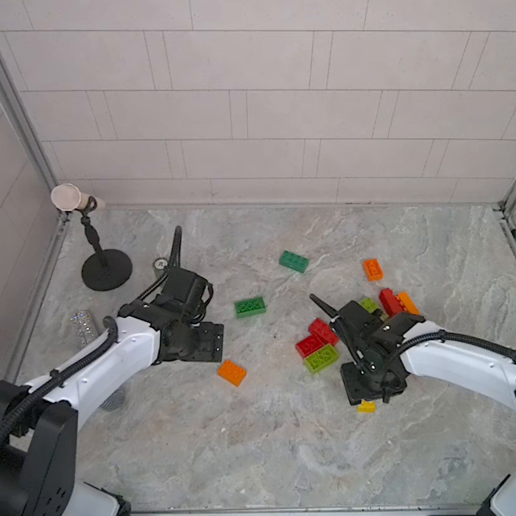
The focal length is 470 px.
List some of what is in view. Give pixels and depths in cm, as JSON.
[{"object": "dark green lego brick", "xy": [289, 259], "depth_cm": 108.2}, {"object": "small orange lego brick", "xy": [373, 272], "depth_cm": 105.8}, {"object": "black microphone stand", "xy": [103, 270], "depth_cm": 105.7}]
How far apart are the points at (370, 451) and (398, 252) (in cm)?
46.5
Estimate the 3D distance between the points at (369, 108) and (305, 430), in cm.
67.8
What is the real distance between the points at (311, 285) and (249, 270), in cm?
14.9
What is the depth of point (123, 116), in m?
1.05
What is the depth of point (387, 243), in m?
1.14
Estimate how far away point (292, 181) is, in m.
1.19
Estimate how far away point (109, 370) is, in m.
0.52
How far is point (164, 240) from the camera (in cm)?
115.2
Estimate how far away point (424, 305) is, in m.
1.02
